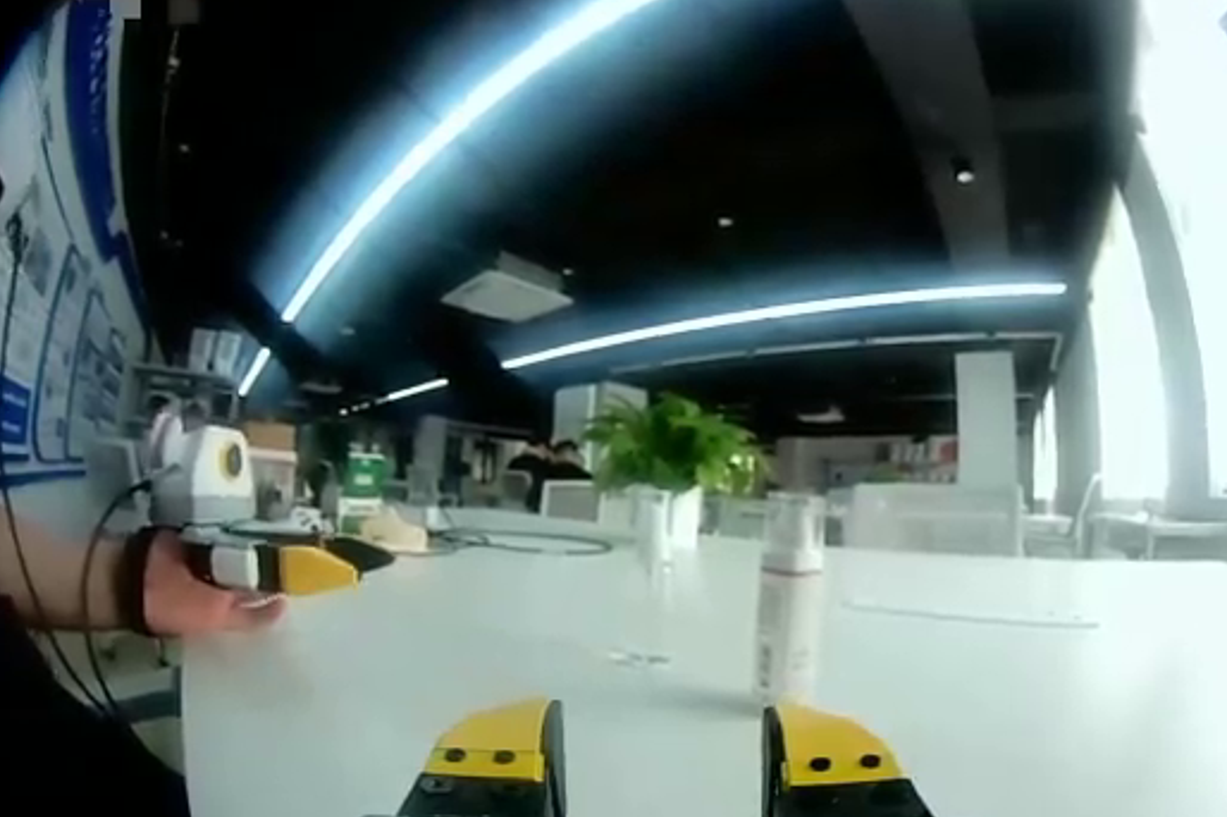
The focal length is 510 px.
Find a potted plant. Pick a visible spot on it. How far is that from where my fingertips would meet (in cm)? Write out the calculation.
Where the fingertips would meet: at (724, 676), depth ≈ 12.8 cm
Potted plant: at (671, 445), depth ≈ 94.3 cm
Ahead = object depth - fingertip depth = 94.3 - 12.8 = 81.5 cm
Right of the fingertips ≈ -3.0 cm
Down from the fingertips ≈ -10.0 cm
Total distance = √(ahead² + right² + down²) = √(81.5² + (-3.0)² + (-10.0)²) = 82.2 cm
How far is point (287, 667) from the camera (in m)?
0.220
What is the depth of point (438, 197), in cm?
264.8
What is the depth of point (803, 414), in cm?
542.5
